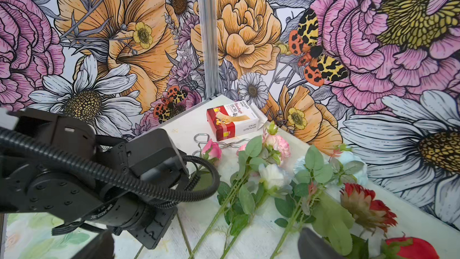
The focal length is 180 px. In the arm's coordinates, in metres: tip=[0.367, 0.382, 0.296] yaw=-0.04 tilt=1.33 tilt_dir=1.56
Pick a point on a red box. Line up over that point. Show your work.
Red box: pixel (231, 123)
Spot straight below the gripper: below the picture
Gap right in the picture ≈ 0.046 m
Gap up in the picture ≈ 0.377 m
Picture right, in the arm's axes = (cos(yaw), sin(yaw)) = (cos(-0.04), sin(-0.04)) = (0.999, -0.040)
Picture up, in the arm's axes = (-sin(yaw), cos(yaw)) = (0.040, 0.999)
Move = gap right × picture right + gap up × picture up = 0.046 × (0.999, -0.040) + 0.377 × (0.040, 0.999) = (0.061, 0.375) m
Target = tip + move = (0.367, 0.382) + (0.061, 0.375) = (0.428, 0.757) m
Distance to move = √(0.061² + 0.375²) = 0.380 m
Lined up to begin with (within 0.02 m)? 0.380 ≥ 0.02, so no
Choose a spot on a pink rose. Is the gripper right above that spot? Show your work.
Pink rose: pixel (211, 149)
Spot straight below the gripper: below the picture
Gap right in the picture ≈ -0.011 m
Gap up in the picture ≈ 0.276 m
Picture right, in the arm's axes = (cos(yaw), sin(yaw)) = (cos(-0.04), sin(-0.04)) = (0.999, -0.040)
Picture up, in the arm's axes = (-sin(yaw), cos(yaw)) = (0.040, 0.999)
Move = gap right × picture right + gap up × picture up = -0.011 × (0.999, -0.040) + 0.276 × (0.040, 0.999) = (0.000, 0.276) m
Target = tip + move = (0.367, 0.382) + (0.000, 0.276) = (0.367, 0.658) m
Distance to move = √(0.000² + 0.276²) = 0.276 m
Lined up (within 0.02 m)? 0.276 ≥ 0.02, so no
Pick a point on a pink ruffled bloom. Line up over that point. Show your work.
Pink ruffled bloom: pixel (277, 142)
Spot straight below the gripper: below the picture
Gap right in the picture ≈ 0.143 m
Gap up in the picture ≈ 0.270 m
Picture right, in the arm's axes = (cos(yaw), sin(yaw)) = (cos(-0.04), sin(-0.04)) = (0.999, -0.040)
Picture up, in the arm's axes = (-sin(yaw), cos(yaw)) = (0.040, 0.999)
Move = gap right × picture right + gap up × picture up = 0.143 × (0.999, -0.040) + 0.270 × (0.040, 0.999) = (0.154, 0.264) m
Target = tip + move = (0.367, 0.382) + (0.154, 0.264) = (0.521, 0.646) m
Distance to move = √(0.154² + 0.264²) = 0.306 m
Lined up to begin with (within 0.02 m)? 0.306 ≥ 0.02, so no
